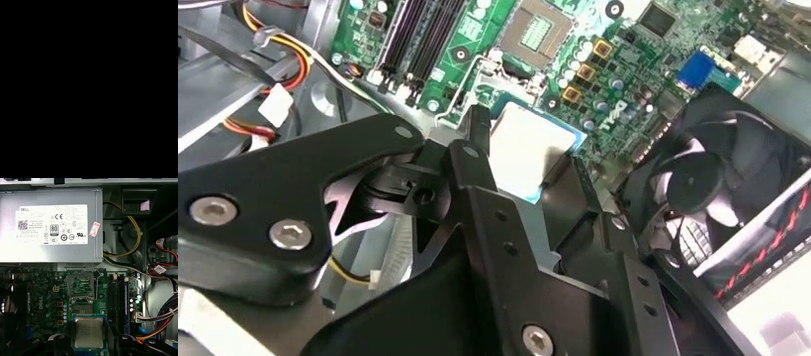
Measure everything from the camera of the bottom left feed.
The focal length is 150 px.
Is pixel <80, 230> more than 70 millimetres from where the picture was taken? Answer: Yep.
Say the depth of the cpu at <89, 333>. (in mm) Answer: 153 millimetres.
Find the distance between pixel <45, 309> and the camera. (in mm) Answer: 290 millimetres.
